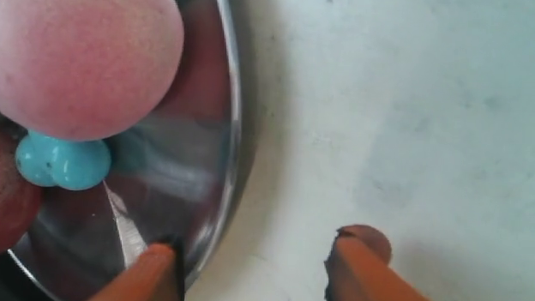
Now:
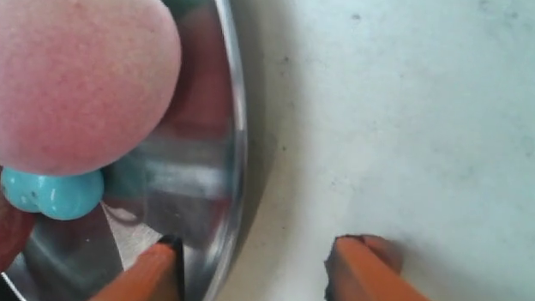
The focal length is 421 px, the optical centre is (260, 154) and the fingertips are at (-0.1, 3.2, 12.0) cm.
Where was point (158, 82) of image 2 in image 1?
[165, 56]
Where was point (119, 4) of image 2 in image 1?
out of view
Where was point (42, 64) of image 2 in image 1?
[72, 34]
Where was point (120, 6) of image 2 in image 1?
out of view
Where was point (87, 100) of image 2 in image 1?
[107, 66]
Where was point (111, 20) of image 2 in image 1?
[128, 0]
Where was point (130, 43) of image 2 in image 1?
[143, 20]
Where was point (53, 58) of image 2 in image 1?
[81, 29]
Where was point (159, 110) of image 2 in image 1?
[165, 82]
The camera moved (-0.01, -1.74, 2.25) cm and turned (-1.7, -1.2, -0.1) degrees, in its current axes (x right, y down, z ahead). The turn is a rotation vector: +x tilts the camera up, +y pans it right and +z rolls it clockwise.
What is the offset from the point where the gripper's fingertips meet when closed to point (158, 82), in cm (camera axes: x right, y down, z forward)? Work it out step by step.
Match in image 1: (165, 56)
Lens distortion: small
Corrected for the turn = (165, 56) rotated by (1.7, 1.2, 0.1) degrees = (174, 43)
Disparity in y = 43 - 82 = -39 px
Pixels from centre = 43 - 154 = -111 px
Depth = (focal length * move down - pixels from centre * move ahead) / disparity = (421 * (-1.74) - (-111) * 2.25) / (-39) = (-732.54 - (-249.75)) / (-39) = -482.79 / (-39) = 12.4 cm
Right of the camera = (x - centre x) * depth / focal length = (158 - 260) * 12.4 / 421 = -3.0 cm
Down from the camera = (y - centre y) * depth / focal length = (82 - 154) * 12.4 / 421 = -2.1 cm
Offset = (right, down, depth) - fingertips = (-3.0, -2.1, 12.4) - (-0.1, 3.2, 12.0) = (-2.9, -5.3, 0.4) cm
Is that point where the fingertips would close? no
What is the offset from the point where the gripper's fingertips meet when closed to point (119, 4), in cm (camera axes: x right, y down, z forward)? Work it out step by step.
Match in image 1: out of view, so can't triangulate
Depth ≈ 11.2 cm
Right of the camera = (x - centre x) * depth / focal length = (119 - 260) * 11.2 / 421 = -3.8 cm
Down from the camera = (y - centre y) * depth / focal length = (4 - 154) * 11.2 / 421 = -4.0 cm
Offset = (right, down, depth) - fingertips = (-3.8, -4.0, 11.2) - (-0.1, 3.2, 12.0) = (-3.7, -7.2, -0.8) cm
Is that point where the fingertips would close? no
